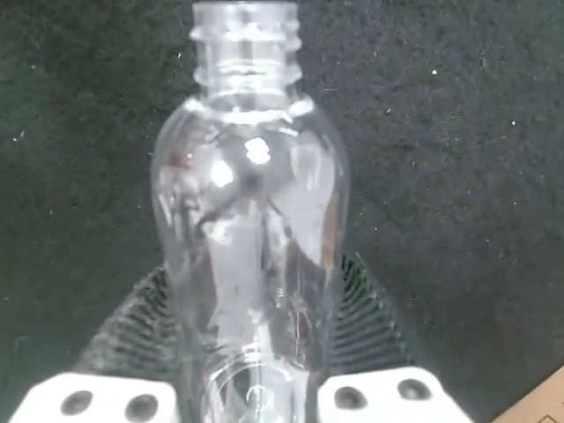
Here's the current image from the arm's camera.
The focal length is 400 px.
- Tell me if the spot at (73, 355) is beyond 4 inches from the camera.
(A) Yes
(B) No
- (A)
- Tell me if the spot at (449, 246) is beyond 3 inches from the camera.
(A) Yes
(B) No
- (A)
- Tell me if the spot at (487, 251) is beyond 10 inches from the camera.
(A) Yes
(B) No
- (B)
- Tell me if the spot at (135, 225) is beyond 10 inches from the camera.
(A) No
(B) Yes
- (A)
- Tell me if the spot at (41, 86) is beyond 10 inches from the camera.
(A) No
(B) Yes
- (A)
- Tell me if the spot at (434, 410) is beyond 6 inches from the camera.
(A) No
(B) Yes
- (A)
